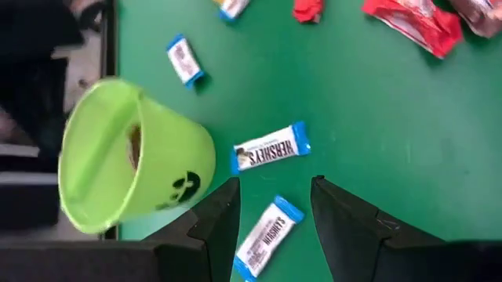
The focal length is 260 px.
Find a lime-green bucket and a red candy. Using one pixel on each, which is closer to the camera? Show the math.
Lime-green bucket: at (122, 147), depth ≈ 32.6 cm
Red candy: at (429, 24), depth ≈ 19.8 cm
Depths: 19.8 < 32.6
Closer: red candy
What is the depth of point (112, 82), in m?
0.244
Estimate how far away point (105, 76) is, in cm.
45.1
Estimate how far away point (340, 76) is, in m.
0.249
